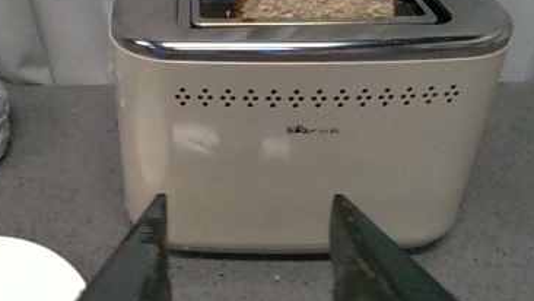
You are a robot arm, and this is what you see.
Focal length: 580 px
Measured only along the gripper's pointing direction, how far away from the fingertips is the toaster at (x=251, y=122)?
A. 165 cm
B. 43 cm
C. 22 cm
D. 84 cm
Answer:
C. 22 cm
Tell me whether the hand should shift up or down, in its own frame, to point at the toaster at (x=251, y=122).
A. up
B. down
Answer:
B. down
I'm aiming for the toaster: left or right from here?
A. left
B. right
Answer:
B. right
